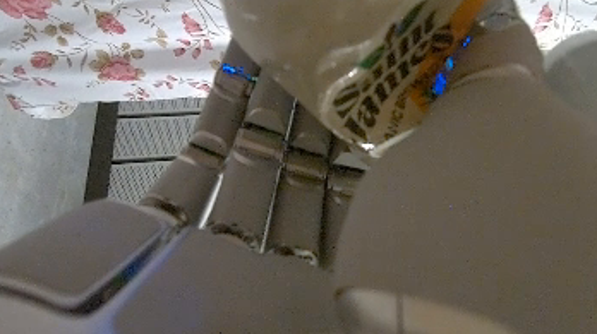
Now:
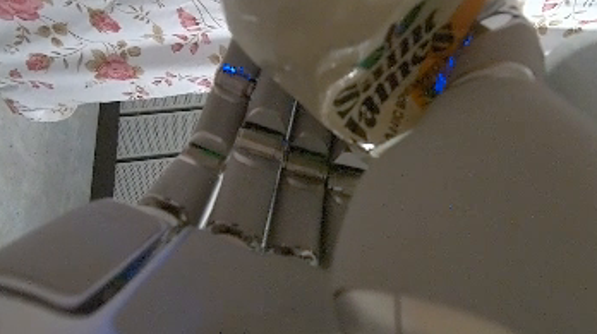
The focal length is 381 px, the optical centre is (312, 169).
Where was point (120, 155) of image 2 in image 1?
[117, 156]
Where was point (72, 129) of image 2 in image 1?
[70, 129]
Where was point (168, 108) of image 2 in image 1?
[167, 112]
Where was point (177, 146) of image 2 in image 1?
[174, 149]
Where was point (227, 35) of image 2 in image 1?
[228, 38]
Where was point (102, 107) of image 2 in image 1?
[101, 107]
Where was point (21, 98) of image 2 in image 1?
[23, 94]
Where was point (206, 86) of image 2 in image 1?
[206, 90]
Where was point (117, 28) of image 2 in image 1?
[122, 30]
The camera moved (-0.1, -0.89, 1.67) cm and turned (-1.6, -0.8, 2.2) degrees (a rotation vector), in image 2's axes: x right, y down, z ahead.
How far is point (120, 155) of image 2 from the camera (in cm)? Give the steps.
Same point in image 1: (117, 156)
Lens distortion: small
Corrected for the turn = (117, 156) rotated by (1.6, 0.8, -2.2) degrees = (123, 153)
Disparity in x = 123 - 120 = 3 px, too small to triangulate
Depth ≈ 147.5 cm
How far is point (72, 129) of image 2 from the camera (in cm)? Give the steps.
Same point in image 1: (70, 129)
Lens distortion: small
Corrected for the turn = (70, 129) rotated by (1.6, 0.8, -2.2) degrees = (75, 128)
Disparity in x = 75 - 72 = 3 px, too small to triangulate
Depth ≈ 133.1 cm
